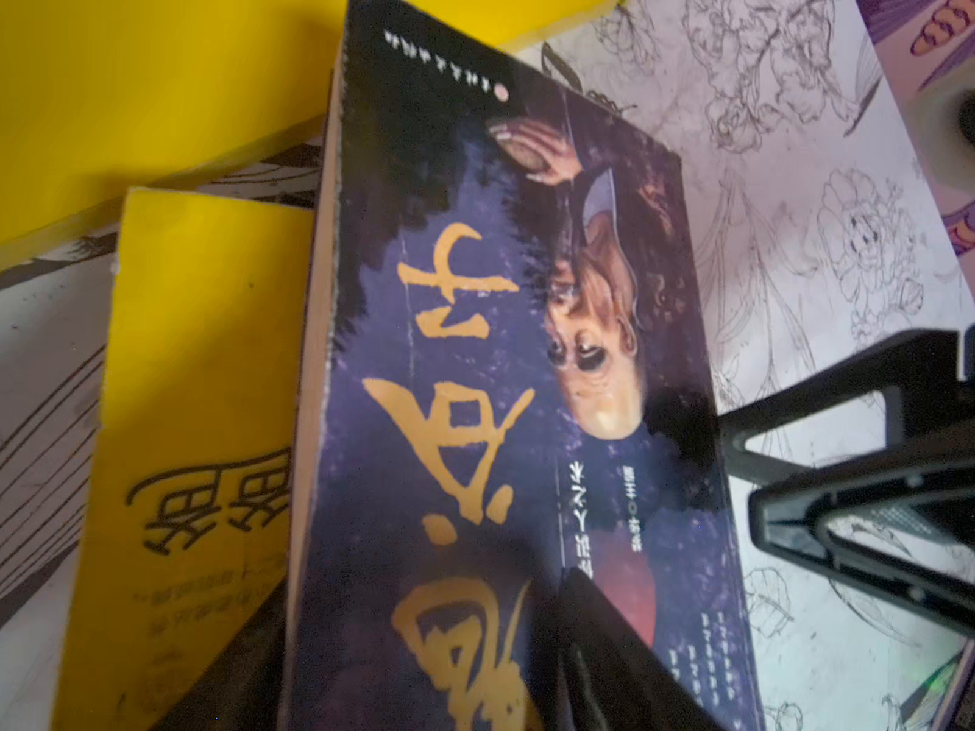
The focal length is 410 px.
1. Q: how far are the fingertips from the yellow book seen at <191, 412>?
About 2.5 inches from the yellow book seen at <191, 412>.
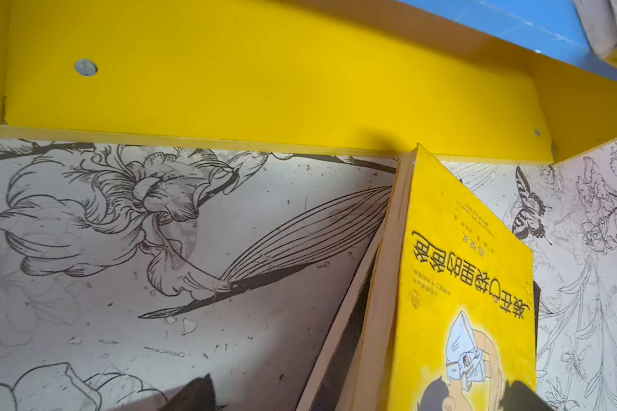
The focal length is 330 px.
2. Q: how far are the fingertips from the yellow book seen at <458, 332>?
About 4.4 inches from the yellow book seen at <458, 332>.
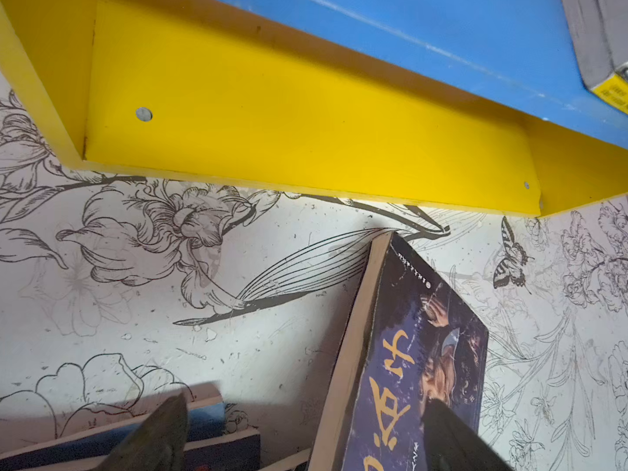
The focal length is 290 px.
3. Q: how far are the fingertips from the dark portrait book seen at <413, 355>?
About 6.0 inches from the dark portrait book seen at <413, 355>.
